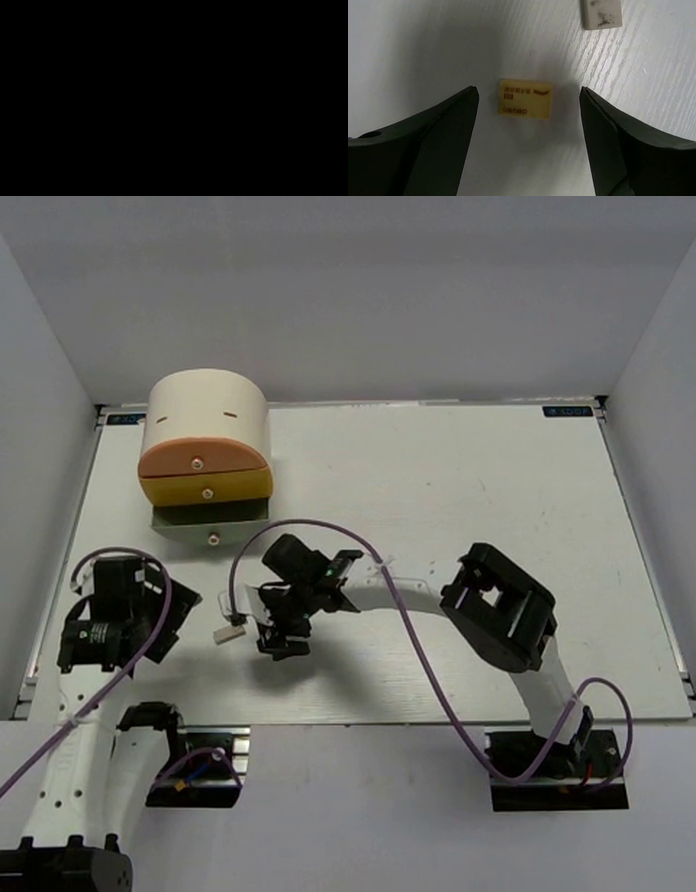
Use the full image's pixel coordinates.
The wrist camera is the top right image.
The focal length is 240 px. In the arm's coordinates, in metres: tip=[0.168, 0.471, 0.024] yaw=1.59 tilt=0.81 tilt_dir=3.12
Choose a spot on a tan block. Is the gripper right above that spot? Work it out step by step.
Tan block: pixel (524, 96)
Where the gripper would land: (528, 92)
Error right in the picture ≈ -0.002 m
Error up in the picture ≈ -0.003 m
Picture right, in the arm's axes = (cos(yaw), sin(yaw)) = (cos(1.59), sin(1.59)) = (-0.019, 1.000)
Picture up, in the arm's axes = (-sin(yaw), cos(yaw)) = (-1.000, -0.019)
Move = error right * picture right + error up * picture up = -0.002 * (-0.019, 1.000) + (-0.003) * (-1.000, -0.019) = (0.003, -0.002) m
Goal = tip + move = (0.168, 0.471) + (0.003, -0.002) = (0.171, 0.469) m
Distance to move = sqrt(0.003^2 + (-0.002)^2) = 0.004 m
Lined up (within 0.02 m)? 0.004 < 0.02, so yes
